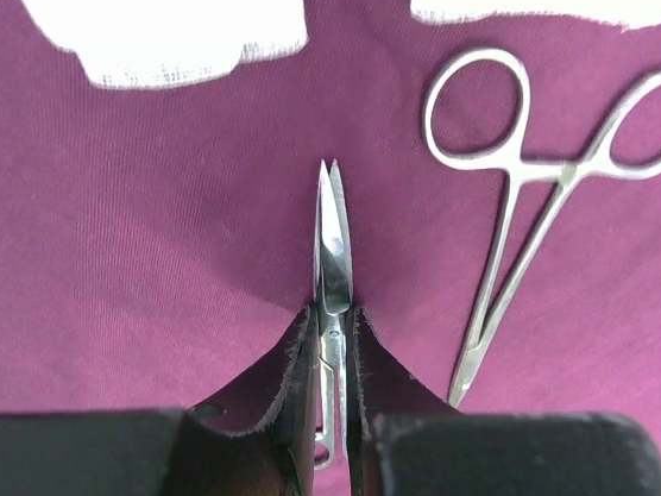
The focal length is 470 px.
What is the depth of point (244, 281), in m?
0.14
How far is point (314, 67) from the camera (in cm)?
9.9
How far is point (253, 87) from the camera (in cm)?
10.1
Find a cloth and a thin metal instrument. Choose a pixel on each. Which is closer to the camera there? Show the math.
Cloth: pixel (152, 17), depth ≈ 8.8 cm
Thin metal instrument: pixel (566, 173), depth ≈ 11.7 cm
Depths: 8.8 < 11.7
Closer to the camera: cloth
